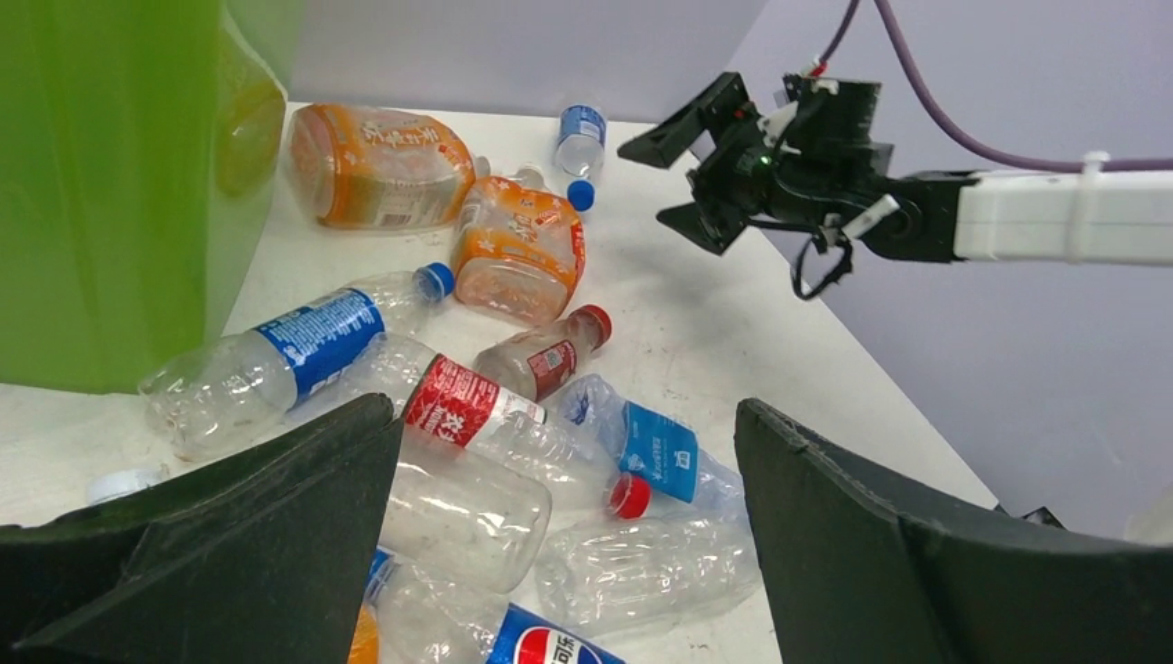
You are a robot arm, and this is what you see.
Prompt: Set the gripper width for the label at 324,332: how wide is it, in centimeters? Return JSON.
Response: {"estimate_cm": 4.9}

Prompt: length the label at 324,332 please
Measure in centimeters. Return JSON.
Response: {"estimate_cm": 7.1}

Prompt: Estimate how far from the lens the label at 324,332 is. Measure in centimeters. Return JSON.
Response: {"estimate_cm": 38.8}

